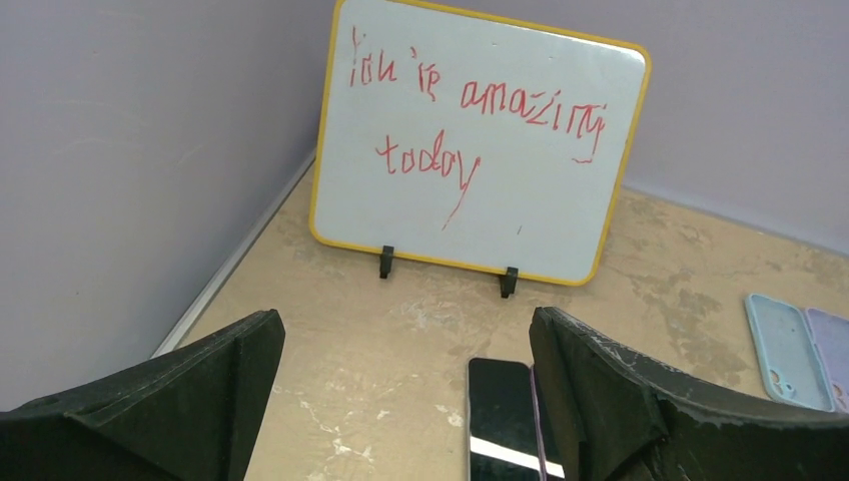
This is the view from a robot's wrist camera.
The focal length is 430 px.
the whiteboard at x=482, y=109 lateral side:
right
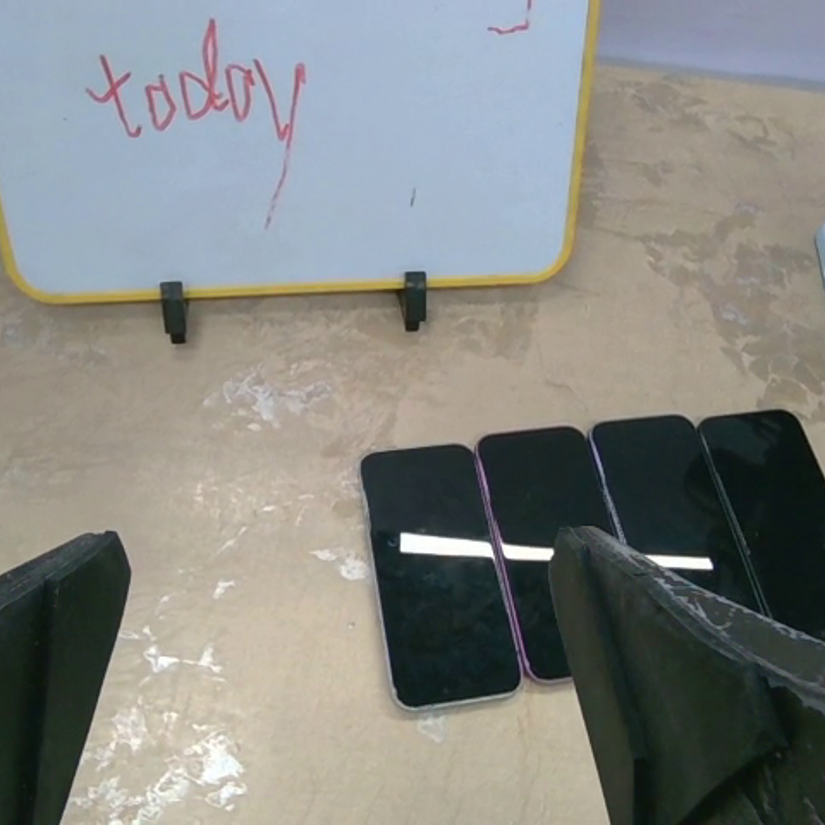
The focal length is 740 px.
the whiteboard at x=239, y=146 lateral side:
left
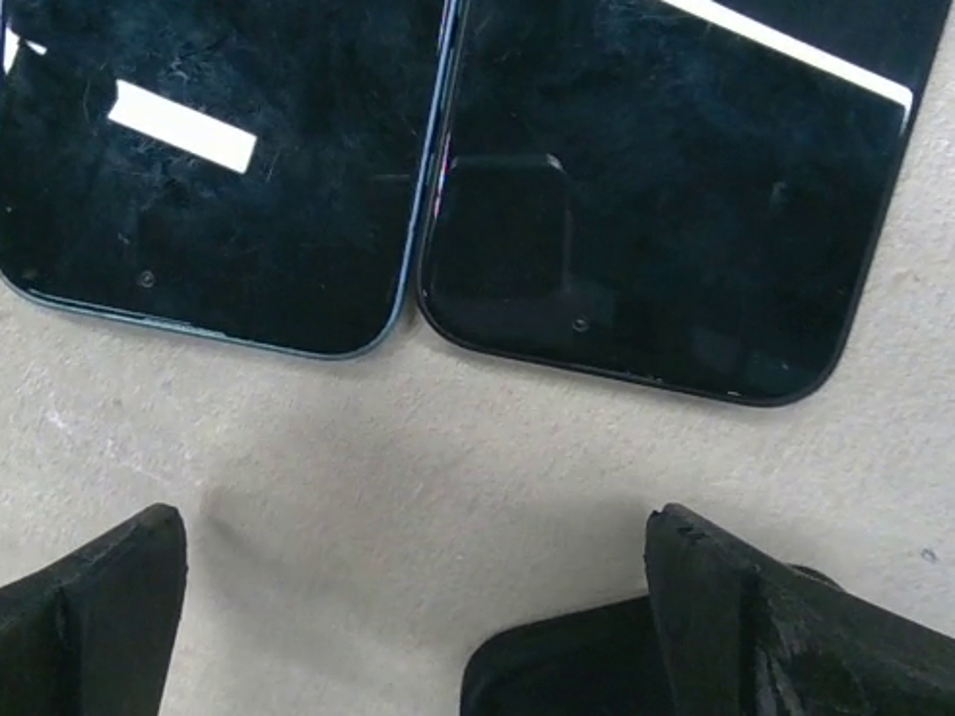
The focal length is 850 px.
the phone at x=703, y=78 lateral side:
right
